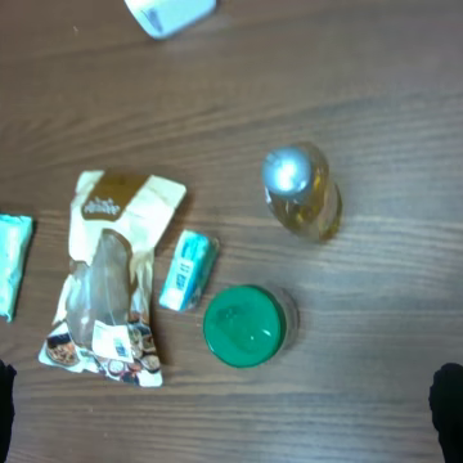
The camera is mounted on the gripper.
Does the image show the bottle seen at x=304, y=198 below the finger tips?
no
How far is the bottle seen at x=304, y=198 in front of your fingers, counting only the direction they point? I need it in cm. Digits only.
18.6
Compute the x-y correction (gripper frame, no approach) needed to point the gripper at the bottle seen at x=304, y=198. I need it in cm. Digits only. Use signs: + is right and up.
[4.5, -2.4]
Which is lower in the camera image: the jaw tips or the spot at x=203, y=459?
the spot at x=203, y=459
